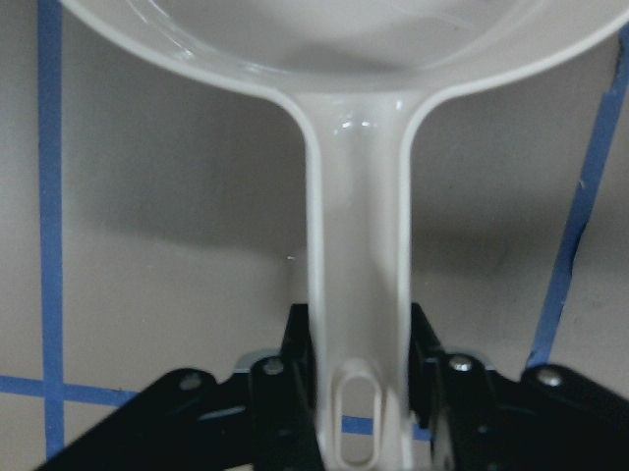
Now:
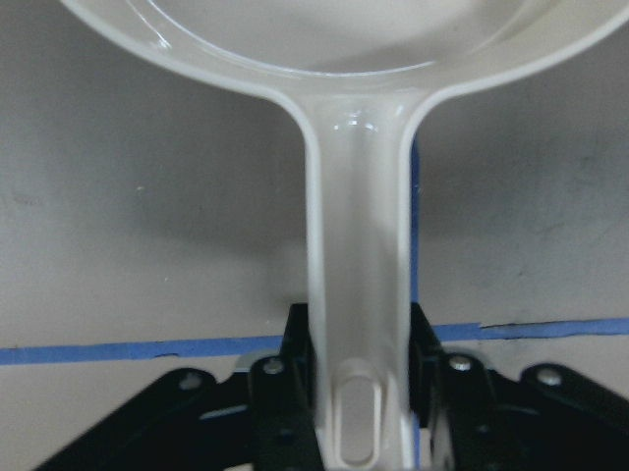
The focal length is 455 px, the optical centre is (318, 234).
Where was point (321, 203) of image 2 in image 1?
moved
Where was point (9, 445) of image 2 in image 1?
out of view
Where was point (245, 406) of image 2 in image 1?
on the gripper
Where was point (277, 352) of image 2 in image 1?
on the gripper
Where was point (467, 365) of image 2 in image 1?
on the gripper
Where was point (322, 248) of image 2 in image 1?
moved
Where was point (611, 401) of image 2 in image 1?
on the gripper
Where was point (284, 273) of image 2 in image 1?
hidden
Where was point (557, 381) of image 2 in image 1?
on the gripper
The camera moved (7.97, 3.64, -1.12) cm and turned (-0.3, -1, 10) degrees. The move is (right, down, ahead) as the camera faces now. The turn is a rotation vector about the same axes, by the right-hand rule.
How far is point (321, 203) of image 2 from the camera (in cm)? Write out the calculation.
In image 1: it moved, so can't triangulate
Depth ≈ 14.2 cm
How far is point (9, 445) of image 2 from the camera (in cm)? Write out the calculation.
In image 1: out of view, so can't triangulate
Depth ≈ 23.8 cm
